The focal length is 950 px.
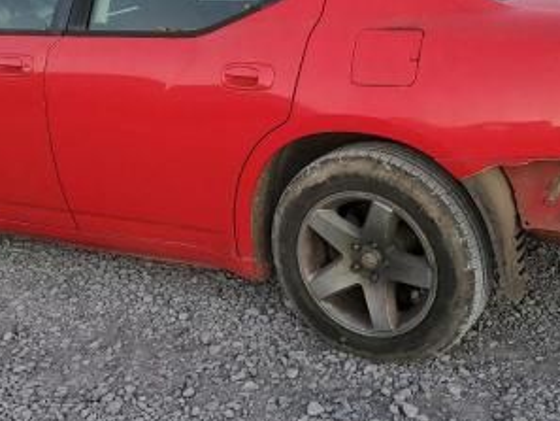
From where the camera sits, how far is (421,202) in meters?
2.98

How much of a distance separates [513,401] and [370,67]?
1.14 m

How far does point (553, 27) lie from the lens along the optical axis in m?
2.76

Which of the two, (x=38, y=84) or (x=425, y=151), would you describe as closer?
(x=425, y=151)

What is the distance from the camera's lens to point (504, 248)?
2.99 m

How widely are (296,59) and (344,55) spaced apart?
0.55 feet

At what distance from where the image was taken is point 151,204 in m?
3.58

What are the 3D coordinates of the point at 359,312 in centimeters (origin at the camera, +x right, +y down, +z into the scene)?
(27, 35, 333)

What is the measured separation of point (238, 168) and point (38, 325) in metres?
1.11

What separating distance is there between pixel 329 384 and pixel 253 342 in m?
0.41

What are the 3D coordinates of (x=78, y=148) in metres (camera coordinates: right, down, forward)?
(-0.78, -0.24, 3.63)

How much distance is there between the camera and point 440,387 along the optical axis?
315 cm

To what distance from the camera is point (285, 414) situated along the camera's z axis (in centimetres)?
308

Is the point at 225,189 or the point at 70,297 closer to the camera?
the point at 225,189

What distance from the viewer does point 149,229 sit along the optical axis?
365cm

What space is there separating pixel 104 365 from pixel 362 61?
1.45 meters

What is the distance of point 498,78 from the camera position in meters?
2.76

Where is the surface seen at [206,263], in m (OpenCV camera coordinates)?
(-0.28, 0.20, 3.61)

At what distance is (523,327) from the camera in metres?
3.46

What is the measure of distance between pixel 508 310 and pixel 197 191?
4.07 feet

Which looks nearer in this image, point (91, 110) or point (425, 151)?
point (425, 151)
